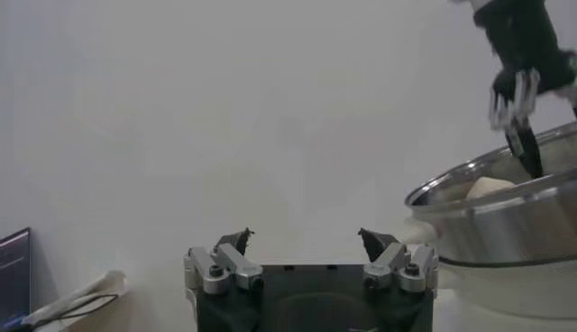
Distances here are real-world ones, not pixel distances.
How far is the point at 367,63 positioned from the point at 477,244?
1.602ft

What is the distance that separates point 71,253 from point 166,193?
0.290 m

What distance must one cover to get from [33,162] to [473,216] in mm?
936

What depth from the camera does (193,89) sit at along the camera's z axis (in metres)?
0.697

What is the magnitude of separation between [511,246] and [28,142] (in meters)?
0.987

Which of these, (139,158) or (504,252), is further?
(139,158)

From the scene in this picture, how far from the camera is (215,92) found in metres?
0.694

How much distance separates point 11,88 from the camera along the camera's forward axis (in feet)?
2.413

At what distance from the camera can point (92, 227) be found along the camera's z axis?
0.723 m

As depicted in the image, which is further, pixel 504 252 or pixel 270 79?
pixel 270 79

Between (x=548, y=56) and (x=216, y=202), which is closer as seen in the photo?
(x=548, y=56)

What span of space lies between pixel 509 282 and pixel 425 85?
0.505m

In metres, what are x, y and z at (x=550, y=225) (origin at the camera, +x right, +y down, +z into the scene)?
(0.228, 0.051, 0.257)

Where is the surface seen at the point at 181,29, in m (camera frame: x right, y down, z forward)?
(-0.255, -0.324, 0.695)

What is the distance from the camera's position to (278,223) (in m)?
0.694

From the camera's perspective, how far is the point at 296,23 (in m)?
0.679

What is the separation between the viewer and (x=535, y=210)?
0.261 m

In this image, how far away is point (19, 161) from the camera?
73.4 centimetres

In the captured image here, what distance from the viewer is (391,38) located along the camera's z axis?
670 mm

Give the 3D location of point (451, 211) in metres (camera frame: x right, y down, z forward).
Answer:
(0.172, 0.047, 0.315)

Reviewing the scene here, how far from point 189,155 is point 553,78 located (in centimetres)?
64.7
